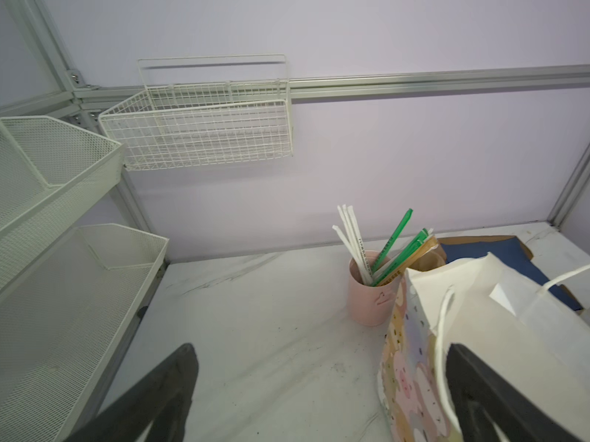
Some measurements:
**Suppose the robot wants the bag seen at 495,325 to leave its view as fast as possible. Should it rotate the camera left or right?**
left

**Splitting the image down the middle and listing items per half, on which half's list, left or right, does the bag seen at 495,325 appear?**
right

**Which word, right or left, makes 'the pink mug seen at 367,302 is not to the ___ of the gripper' true from the camera's view?**
left

